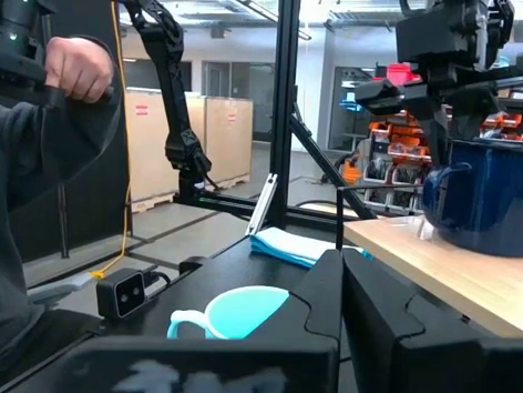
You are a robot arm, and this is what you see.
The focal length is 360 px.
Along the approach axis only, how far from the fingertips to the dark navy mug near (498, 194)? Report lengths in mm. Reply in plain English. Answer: The gripper's remaining advance to be level with the dark navy mug near (498, 194) is 174 millimetres.
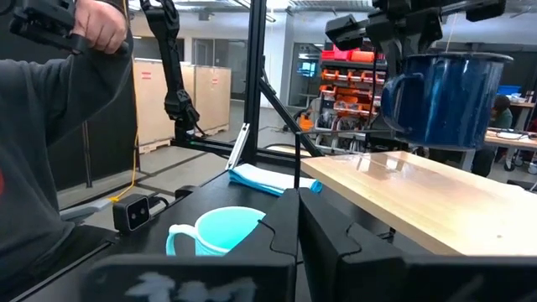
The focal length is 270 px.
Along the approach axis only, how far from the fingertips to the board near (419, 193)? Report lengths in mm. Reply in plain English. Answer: The gripper's remaining advance to be level with the board near (419, 193) is 142 millimetres.
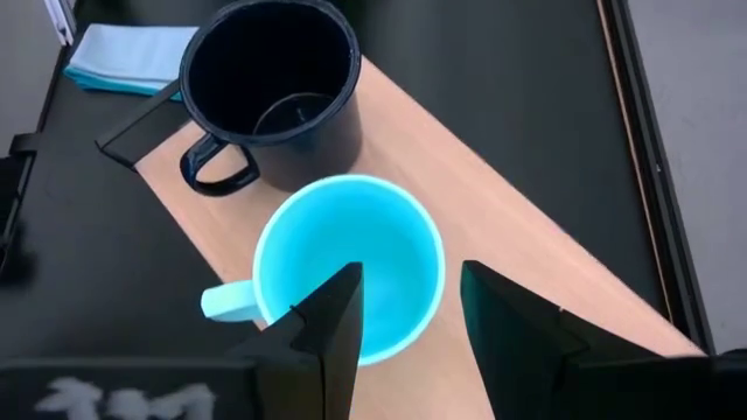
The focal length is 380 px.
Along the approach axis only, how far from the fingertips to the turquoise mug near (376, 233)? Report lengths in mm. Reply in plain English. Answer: The gripper's remaining advance to be level with the turquoise mug near (376, 233) is 107 millimetres.
